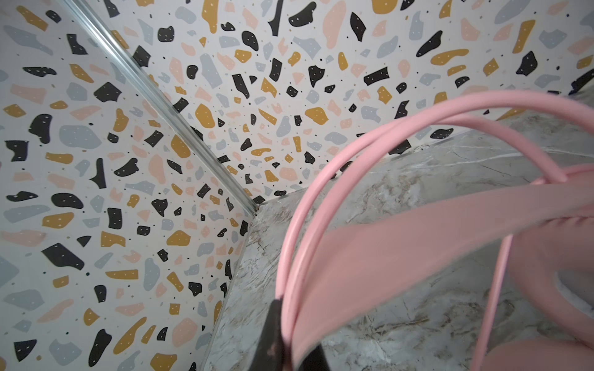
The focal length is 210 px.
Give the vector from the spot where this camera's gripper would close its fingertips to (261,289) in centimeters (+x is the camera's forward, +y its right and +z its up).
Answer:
(40.4, -7.4, -15.9)

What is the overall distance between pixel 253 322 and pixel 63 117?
0.551 m

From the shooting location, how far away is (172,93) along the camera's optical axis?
576 mm

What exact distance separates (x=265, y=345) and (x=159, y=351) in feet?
1.762

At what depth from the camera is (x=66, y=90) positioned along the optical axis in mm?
431

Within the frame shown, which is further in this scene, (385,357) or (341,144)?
(341,144)

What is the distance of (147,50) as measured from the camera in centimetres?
51.4

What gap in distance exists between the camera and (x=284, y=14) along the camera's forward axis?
435mm

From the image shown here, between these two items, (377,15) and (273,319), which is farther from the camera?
(377,15)

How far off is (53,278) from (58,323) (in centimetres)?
6.9

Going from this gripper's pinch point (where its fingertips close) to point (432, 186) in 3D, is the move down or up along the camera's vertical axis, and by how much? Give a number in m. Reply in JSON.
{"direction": "up", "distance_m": 0.068}

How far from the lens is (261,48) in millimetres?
479

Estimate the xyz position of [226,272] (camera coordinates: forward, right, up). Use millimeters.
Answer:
(645, -206, -223)

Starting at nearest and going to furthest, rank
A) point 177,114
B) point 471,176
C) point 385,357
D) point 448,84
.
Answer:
point 385,357, point 471,176, point 448,84, point 177,114

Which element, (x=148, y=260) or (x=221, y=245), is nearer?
(x=148, y=260)

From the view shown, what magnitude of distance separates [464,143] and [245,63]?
541 millimetres

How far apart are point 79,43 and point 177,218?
42.2cm

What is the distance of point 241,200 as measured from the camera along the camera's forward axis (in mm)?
766

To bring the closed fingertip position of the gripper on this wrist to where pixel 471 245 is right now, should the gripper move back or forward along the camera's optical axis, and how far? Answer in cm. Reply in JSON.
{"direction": "back", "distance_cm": 2.3}

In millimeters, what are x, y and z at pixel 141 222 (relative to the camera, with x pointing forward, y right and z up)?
(486, -353, -58)

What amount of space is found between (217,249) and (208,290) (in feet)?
0.359

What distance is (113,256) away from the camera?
424 mm

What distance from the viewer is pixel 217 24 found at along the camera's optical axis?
0.462 m

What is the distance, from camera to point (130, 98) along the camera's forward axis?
1.742 feet

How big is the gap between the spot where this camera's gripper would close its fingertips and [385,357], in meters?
0.293

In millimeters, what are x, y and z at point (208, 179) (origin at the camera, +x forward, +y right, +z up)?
(673, -275, 47)

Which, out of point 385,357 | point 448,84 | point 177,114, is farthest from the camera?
point 177,114
